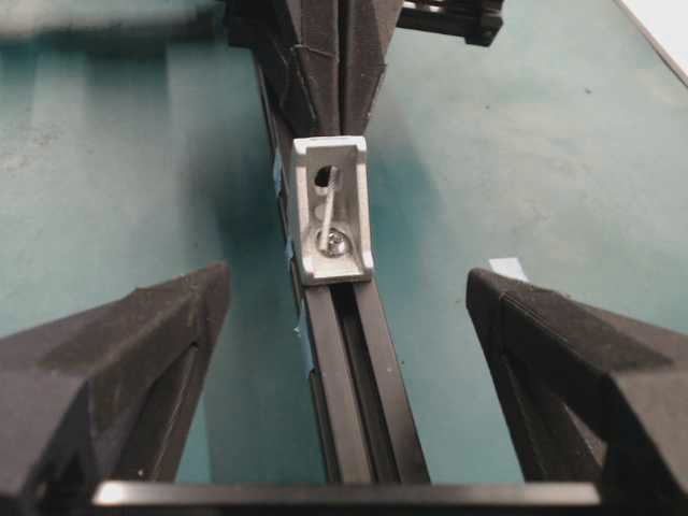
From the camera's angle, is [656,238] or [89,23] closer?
[656,238]

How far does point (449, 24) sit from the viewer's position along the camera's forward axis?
240 millimetres

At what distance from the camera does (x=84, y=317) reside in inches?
4.97

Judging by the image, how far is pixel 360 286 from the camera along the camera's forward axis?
0.595 feet

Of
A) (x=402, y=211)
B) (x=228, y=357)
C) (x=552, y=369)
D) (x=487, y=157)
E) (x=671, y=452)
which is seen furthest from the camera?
(x=487, y=157)

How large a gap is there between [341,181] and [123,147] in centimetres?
11.4

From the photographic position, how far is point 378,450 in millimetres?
153

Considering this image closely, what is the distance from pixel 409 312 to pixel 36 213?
0.132 meters

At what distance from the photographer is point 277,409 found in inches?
7.63

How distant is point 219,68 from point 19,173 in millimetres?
99

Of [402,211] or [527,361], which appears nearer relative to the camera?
[527,361]

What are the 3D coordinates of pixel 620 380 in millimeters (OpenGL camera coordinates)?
(39, -17, -91)

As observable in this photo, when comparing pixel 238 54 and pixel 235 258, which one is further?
pixel 238 54

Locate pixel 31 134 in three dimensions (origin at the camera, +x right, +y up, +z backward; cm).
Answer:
(-11.6, 4.6, -26.3)

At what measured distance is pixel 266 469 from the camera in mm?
182

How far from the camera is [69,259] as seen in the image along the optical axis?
0.223 m

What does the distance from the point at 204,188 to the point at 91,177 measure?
0.041 m

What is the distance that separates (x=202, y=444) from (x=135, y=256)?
73mm

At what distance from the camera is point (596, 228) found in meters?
0.257

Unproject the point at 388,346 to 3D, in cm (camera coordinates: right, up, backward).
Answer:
(1.4, -2.3, -16.9)

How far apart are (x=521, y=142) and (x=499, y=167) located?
2.1cm

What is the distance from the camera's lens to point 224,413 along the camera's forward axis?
0.192 metres

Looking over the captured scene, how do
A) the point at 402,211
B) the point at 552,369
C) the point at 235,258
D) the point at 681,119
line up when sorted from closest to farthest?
the point at 552,369
the point at 235,258
the point at 402,211
the point at 681,119
